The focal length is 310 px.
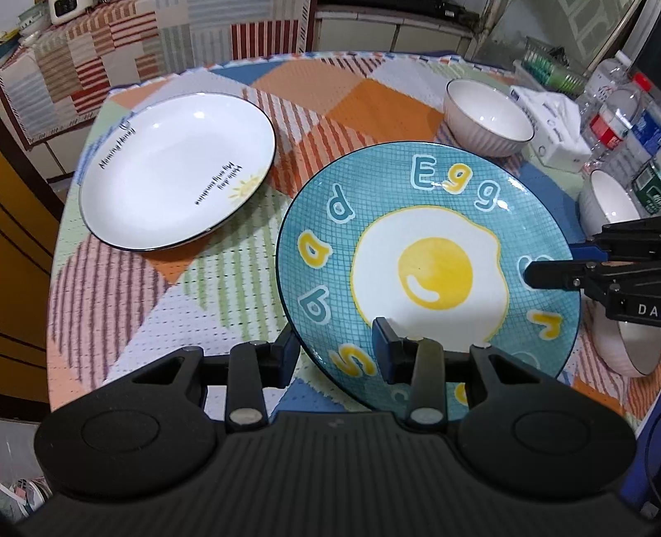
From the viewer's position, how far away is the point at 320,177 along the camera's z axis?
18.7cm

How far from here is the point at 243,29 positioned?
0.860m

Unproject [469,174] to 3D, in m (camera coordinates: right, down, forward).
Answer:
(0.099, -0.059, 0.205)

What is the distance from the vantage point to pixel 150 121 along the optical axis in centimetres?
27.8

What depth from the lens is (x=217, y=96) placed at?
0.288 meters

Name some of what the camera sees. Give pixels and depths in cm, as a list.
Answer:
- blue egg plate [430,273]: 18.5 cm
- patchwork tablecloth [351,95]: 36.4 cm
- white plate [174,169]: 27.0 cm

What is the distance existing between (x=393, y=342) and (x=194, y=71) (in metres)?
0.465

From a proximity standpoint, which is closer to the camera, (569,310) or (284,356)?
(284,356)

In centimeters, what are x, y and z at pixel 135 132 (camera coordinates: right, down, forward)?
(-22.1, -13.7, 27.1)

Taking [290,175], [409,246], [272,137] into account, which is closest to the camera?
[409,246]

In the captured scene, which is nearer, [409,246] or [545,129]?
[409,246]

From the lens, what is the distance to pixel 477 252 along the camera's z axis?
0.192 metres

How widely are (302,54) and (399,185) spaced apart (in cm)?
35.3

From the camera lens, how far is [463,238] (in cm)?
19.6

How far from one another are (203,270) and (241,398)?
0.608 ft

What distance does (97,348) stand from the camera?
187 mm

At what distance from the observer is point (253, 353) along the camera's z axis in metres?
0.093

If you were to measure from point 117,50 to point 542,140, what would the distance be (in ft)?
4.223
